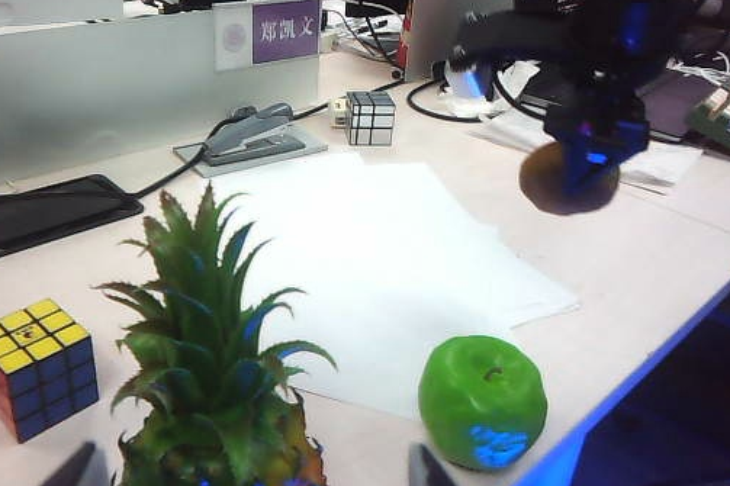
Relative to the gripper, the glossy bright green apple at column 482, row 392 is on the right.
The along-axis distance from the fingertips to the glossy bright green apple at column 482, row 392 works out to 9.1 inches.
From the lens, the spiky green crown at column 208, row 383 is about 10.5 inches away.
The off-center distance of the spiky green crown at column 208, row 383 from the gripper centerline is 1.4 inches to the left.
